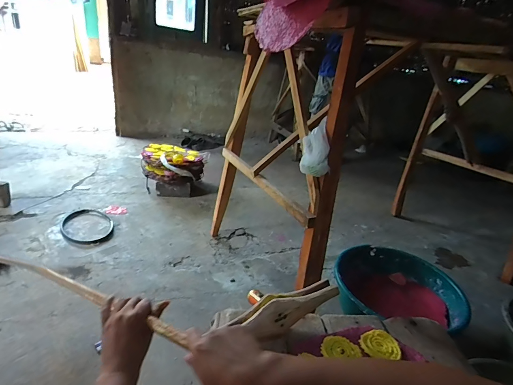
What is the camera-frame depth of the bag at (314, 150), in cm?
75.6
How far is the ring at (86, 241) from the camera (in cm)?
141.5
